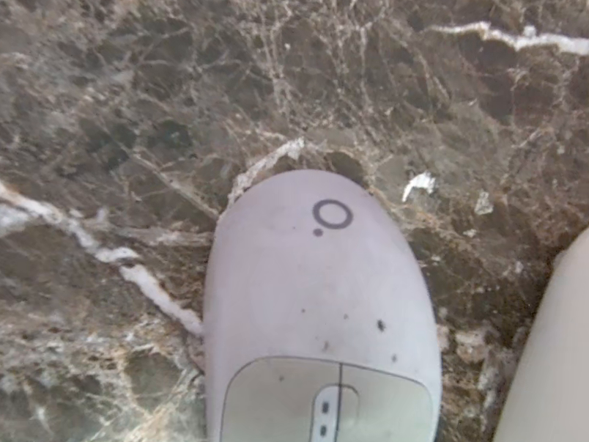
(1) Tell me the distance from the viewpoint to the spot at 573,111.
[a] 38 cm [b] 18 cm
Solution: [b] 18 cm
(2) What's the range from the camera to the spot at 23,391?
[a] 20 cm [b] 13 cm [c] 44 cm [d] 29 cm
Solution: [b] 13 cm
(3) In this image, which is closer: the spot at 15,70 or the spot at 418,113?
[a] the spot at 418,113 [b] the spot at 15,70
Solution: [b] the spot at 15,70
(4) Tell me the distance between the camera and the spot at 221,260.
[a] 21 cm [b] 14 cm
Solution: [b] 14 cm
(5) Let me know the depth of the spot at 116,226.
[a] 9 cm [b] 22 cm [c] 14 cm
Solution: [c] 14 cm
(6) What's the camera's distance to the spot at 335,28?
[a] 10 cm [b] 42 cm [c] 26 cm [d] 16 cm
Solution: [d] 16 cm
